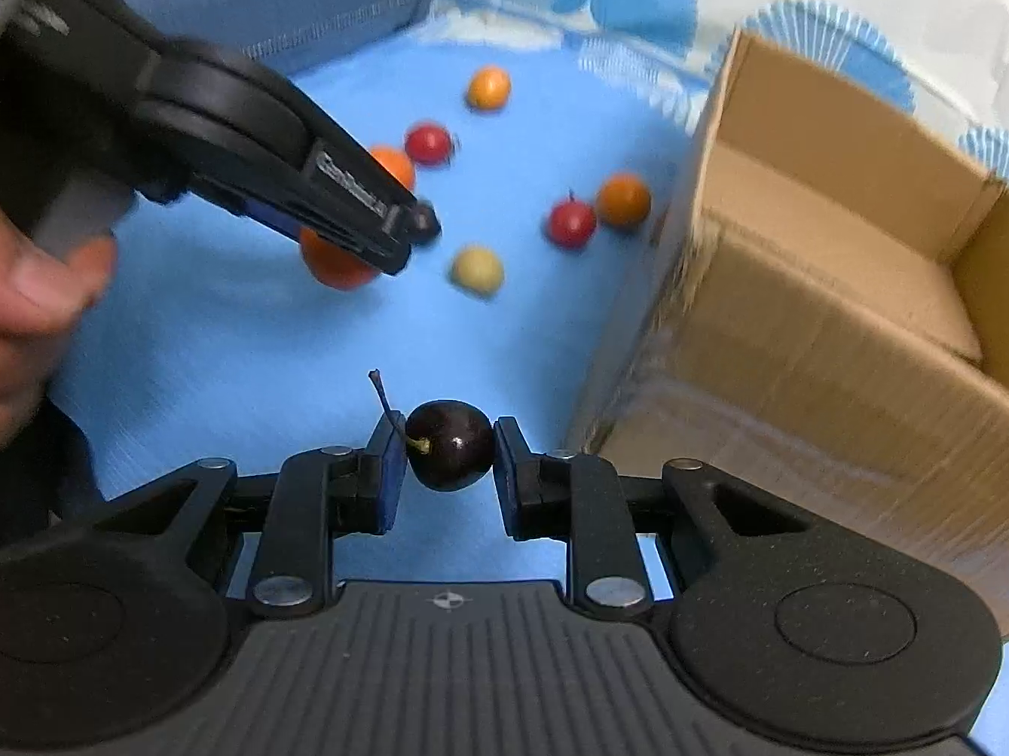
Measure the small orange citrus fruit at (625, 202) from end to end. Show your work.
Actual size ~ 3.7 cm
Opposite edges: (602, 184), (645, 218)
Size in the image = sqrt((645 - 602)**2 + (218 - 184)**2) = 55 px
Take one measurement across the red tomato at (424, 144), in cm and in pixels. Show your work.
Actual size ~ 3.4 cm
Opposite edges: (405, 144), (454, 144)
Size in the image = 454 - 405 = 49 px
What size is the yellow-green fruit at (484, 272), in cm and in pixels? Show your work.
Actual size ~ 2.9 cm
Opposite edges: (454, 257), (502, 282)
Size in the image = sqrt((502 - 454)**2 + (282 - 257)**2) = 54 px
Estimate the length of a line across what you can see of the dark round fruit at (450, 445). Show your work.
Actual size ~ 2.2 cm
Opposite edges: (450, 400), (450, 491)
Size in the image = 491 - 400 = 91 px
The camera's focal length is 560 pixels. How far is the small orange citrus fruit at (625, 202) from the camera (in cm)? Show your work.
Distance = focal length * actual size / size in the image = 560 * 3.7 / 55 = 37.7 cm
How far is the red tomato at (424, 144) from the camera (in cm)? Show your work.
Distance = focal length * actual size / size in the image = 560 * 3.4 / 49 = 38.9 cm
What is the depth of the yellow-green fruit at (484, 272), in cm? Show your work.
Distance = focal length * actual size / size in the image = 560 * 2.9 / 54 = 30.1 cm
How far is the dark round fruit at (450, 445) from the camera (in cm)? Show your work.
Distance = focal length * actual size / size in the image = 560 * 2.2 / 91 = 13.5 cm
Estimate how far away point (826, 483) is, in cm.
15.6
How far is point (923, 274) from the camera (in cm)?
34.7
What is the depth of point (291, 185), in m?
0.116
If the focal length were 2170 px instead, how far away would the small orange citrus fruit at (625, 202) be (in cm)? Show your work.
Distance = focal length * actual size / size in the image = 2170 * 3.7 / 55 = 146.0 cm
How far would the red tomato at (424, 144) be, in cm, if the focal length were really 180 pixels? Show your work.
Distance = focal length * actual size / size in the image = 180 * 3.4 / 49 = 12.5 cm
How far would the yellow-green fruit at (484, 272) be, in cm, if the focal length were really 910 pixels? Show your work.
Distance = focal length * actual size / size in the image = 910 * 2.9 / 54 = 48.9 cm
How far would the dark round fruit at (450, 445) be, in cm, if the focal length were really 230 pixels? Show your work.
Distance = focal length * actual size / size in the image = 230 * 2.2 / 91 = 5.6 cm
